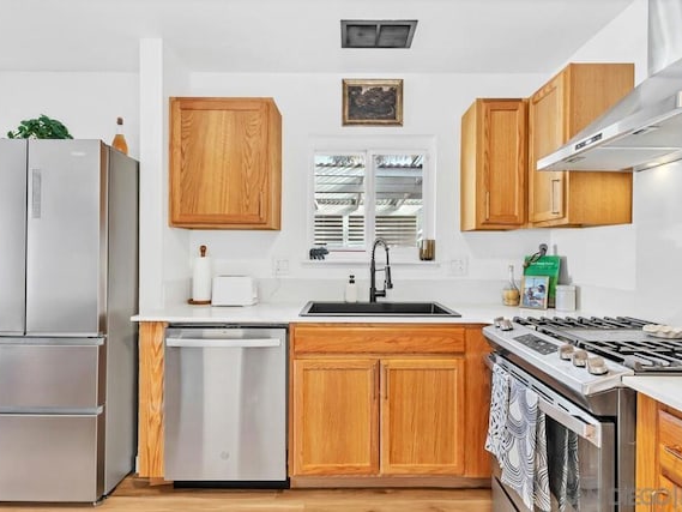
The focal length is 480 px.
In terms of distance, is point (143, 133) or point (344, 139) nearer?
point (143, 133)

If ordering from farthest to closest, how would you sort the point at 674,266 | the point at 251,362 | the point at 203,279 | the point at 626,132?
the point at 203,279
the point at 251,362
the point at 674,266
the point at 626,132

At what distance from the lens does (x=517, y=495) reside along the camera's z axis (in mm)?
1935

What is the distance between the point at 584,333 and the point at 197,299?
2131 millimetres

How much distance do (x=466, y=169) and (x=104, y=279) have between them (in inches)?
83.5

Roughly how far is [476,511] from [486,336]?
0.85 meters

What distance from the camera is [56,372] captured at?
2.31 meters

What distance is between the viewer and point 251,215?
109 inches

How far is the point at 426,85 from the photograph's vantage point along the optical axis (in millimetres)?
3162

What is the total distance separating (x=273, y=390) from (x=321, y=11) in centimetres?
190

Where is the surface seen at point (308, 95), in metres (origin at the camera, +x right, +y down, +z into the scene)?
(-0.21, -1.06, 3.17)

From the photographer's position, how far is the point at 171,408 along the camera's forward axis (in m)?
2.43

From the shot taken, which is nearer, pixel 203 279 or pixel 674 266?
pixel 674 266

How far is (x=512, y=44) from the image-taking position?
2729 millimetres

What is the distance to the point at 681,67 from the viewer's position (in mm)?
1519

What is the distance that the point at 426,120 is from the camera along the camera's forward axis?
317 centimetres

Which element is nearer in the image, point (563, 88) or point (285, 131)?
point (563, 88)

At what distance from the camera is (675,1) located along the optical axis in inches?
70.2

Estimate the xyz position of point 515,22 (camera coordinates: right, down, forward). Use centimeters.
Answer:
(90, -120, 247)

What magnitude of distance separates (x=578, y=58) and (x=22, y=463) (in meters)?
3.65

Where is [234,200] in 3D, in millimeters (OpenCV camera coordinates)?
(-610, -315, 2761)

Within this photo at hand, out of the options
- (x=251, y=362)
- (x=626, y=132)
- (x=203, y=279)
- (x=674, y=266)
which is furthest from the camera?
(x=203, y=279)

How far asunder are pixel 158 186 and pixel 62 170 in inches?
19.5
